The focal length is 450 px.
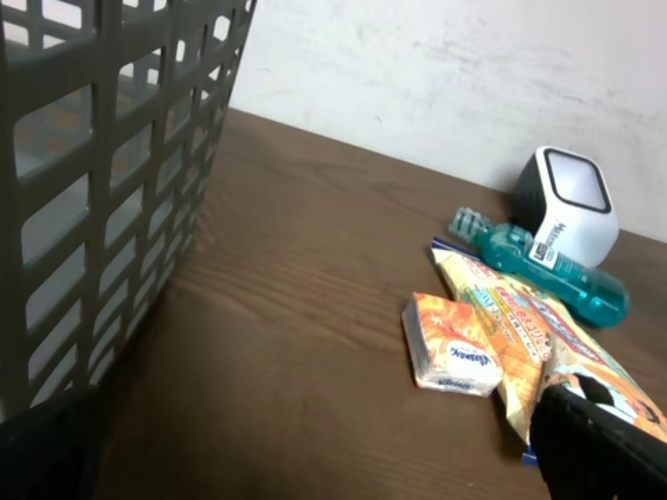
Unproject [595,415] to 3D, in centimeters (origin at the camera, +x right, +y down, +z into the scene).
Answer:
(4.5, 2.9, 7.9)

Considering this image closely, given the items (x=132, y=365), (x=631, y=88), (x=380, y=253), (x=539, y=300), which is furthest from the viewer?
(x=631, y=88)

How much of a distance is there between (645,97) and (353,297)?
0.452 meters

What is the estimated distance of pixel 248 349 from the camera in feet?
0.979

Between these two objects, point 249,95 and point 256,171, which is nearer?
point 256,171

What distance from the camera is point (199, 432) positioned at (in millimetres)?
245

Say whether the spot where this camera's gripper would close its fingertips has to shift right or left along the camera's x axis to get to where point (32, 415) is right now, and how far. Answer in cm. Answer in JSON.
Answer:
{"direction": "left", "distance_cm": 4.8}

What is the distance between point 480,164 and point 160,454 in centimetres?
52.5

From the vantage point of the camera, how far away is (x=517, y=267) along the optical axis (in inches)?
16.95

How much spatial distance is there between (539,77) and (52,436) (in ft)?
1.968

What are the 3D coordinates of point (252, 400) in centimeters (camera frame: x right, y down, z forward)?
(-4.9, 9.1, 27.0)

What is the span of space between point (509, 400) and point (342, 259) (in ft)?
0.574

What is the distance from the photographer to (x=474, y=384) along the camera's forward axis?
309 millimetres

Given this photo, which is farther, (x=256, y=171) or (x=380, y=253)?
(x=256, y=171)

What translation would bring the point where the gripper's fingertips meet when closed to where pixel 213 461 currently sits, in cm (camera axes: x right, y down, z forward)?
(-5.9, 7.9, 14.1)

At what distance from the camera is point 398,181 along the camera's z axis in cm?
56.2

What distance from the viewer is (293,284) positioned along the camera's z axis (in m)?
0.361

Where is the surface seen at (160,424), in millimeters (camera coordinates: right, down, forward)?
(-95, 96, 242)

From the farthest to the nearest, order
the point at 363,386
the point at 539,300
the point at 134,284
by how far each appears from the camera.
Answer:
the point at 539,300 > the point at 363,386 > the point at 134,284

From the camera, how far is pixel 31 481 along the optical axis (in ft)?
0.249

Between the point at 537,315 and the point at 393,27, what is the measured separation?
0.362 m

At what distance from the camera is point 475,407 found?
0.319 m

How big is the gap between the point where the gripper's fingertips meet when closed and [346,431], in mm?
194

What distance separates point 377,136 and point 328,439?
429 millimetres

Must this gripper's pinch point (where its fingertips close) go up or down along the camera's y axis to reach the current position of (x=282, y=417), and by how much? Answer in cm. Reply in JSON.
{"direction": "down", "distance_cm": 6.6}

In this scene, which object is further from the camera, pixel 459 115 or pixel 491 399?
pixel 459 115

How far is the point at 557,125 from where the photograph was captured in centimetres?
57.3
